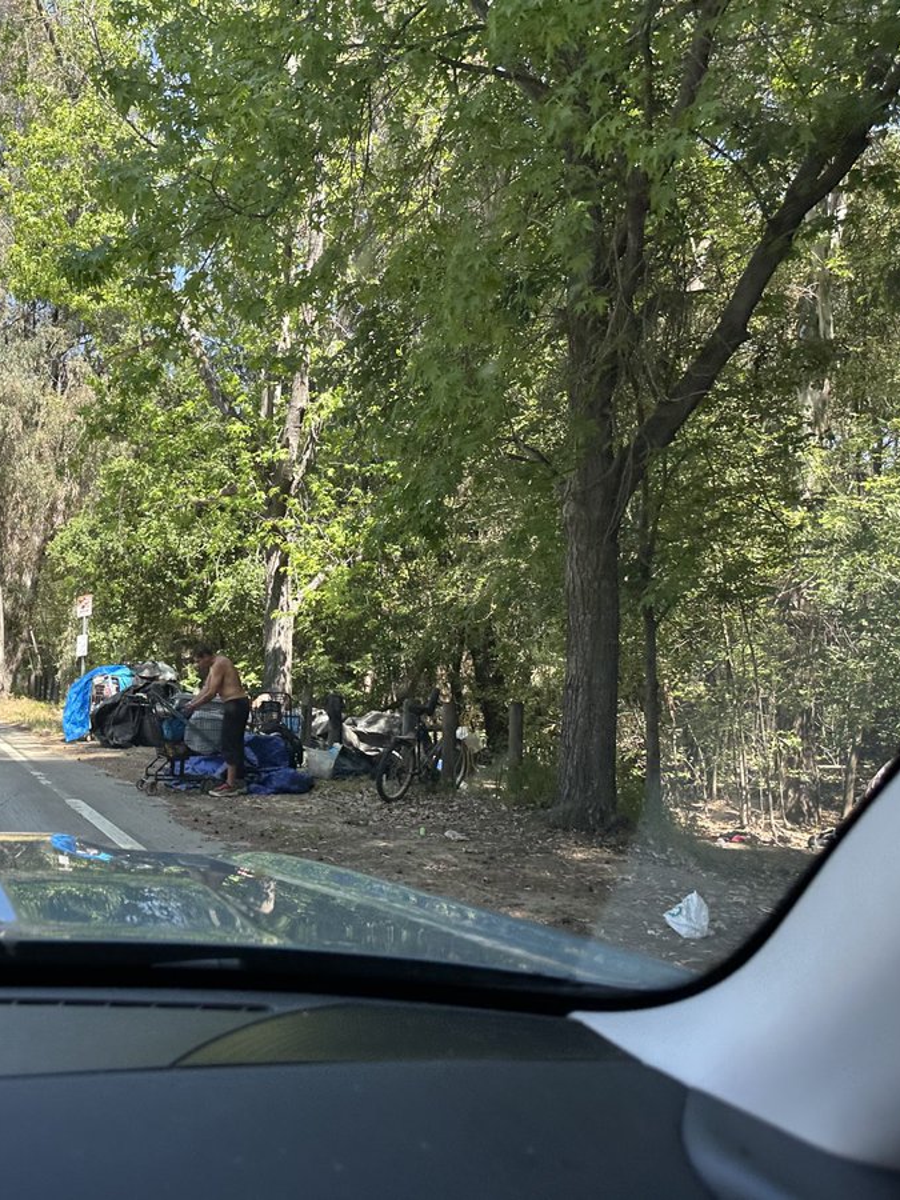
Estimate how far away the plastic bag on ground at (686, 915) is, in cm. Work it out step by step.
Endpoints: (678, 902), (706, 937)
Physical size ≈ 22.5 cm
Size in the image = √((706 − 678)² + (937 − 902)²) = 45 px
Focal length ≈ 1140 px
Depth = focal length × physical size ÷ size in the image = 1140 × 22.5 ÷ 45 = 570.0 cm
